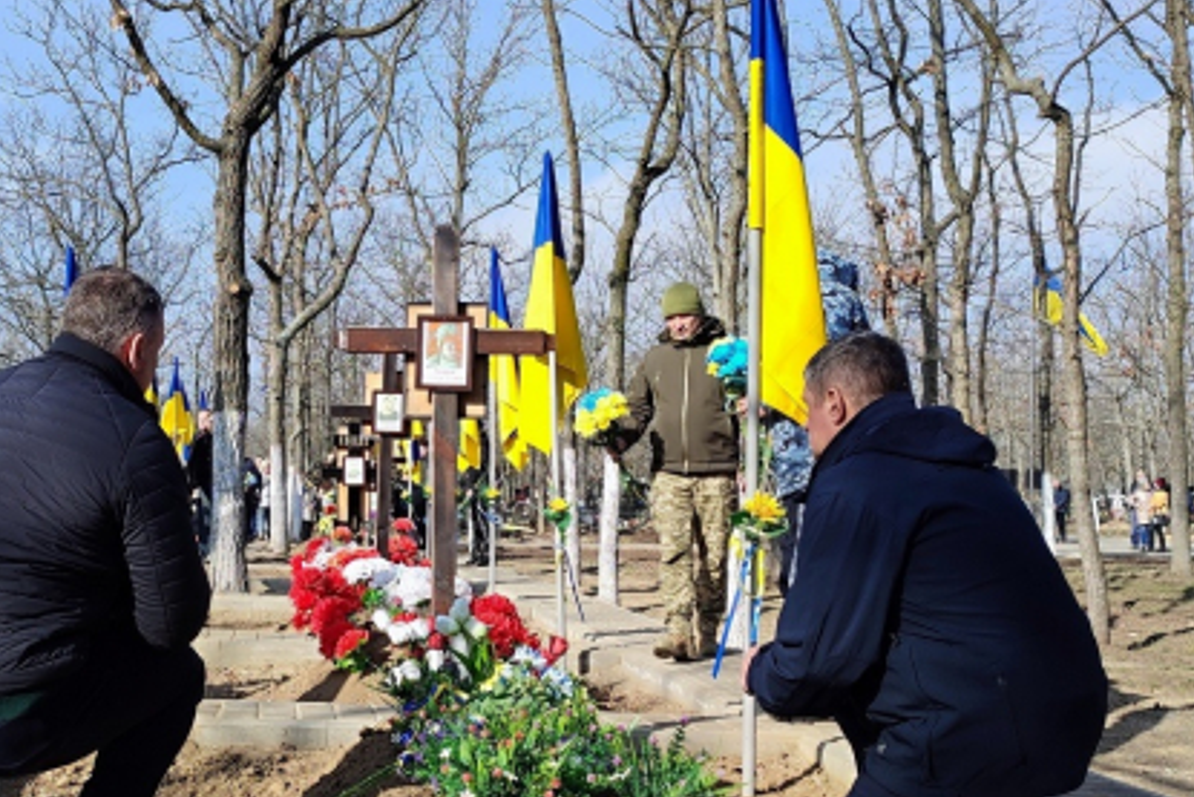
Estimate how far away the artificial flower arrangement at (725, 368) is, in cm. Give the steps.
Endpoints: (735, 336), (733, 409)
Physical size ≈ 37.0 cm
Size in pixels = √((735 − 733)² + (409 − 336)²) = 73 px
Focal length ≈ 1560 px
Depth = focal length × physical size ÷ size in pixels = 1560 × 37.0 ÷ 73 = 790.7 cm
